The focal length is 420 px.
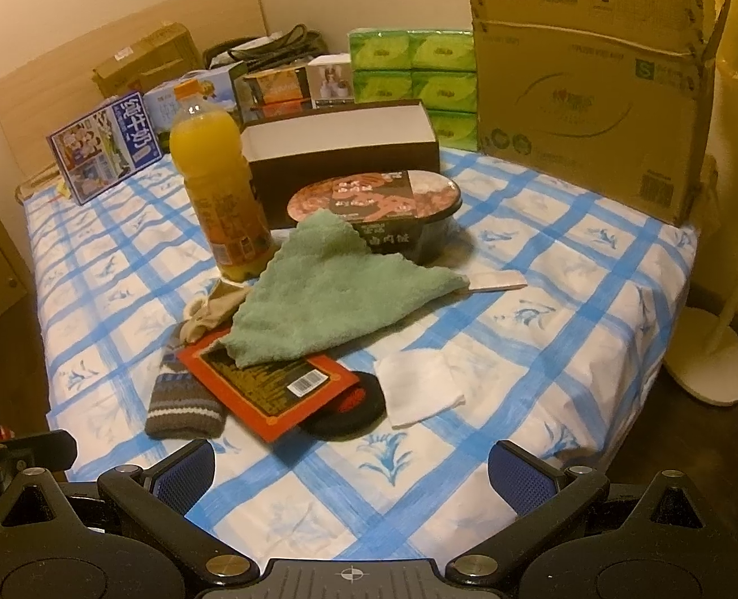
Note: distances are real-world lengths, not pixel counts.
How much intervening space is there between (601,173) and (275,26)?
183.8cm

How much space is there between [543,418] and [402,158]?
1.262 ft

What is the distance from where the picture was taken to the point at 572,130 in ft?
1.972

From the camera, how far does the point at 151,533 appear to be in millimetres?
63

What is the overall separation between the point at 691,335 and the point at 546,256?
31.13 inches

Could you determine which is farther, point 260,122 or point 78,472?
point 260,122

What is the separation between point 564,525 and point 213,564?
6.7 centimetres

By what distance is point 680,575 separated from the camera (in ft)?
0.147

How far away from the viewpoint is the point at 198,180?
463 millimetres

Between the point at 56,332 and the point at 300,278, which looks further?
the point at 56,332

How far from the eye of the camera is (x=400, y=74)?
76.3 cm

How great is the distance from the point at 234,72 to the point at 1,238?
53.77 inches

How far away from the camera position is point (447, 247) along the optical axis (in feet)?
1.817

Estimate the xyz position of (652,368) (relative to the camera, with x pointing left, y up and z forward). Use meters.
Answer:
(-0.367, -0.078, 0.451)

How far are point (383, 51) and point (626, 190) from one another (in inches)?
20.61

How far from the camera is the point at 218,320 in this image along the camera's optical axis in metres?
0.432

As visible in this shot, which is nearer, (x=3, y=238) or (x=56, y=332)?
(x=56, y=332)

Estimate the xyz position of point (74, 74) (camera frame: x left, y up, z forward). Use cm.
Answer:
(120.6, 99.3, 126.9)

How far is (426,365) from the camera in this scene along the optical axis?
0.407 metres

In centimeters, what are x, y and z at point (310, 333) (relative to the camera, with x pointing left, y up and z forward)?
(5.8, -3.4, 41.7)

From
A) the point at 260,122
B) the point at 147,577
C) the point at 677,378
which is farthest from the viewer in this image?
the point at 677,378

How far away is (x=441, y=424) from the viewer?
1.169ft

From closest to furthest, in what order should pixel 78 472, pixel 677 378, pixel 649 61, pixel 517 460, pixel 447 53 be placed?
1. pixel 517 460
2. pixel 78 472
3. pixel 649 61
4. pixel 447 53
5. pixel 677 378
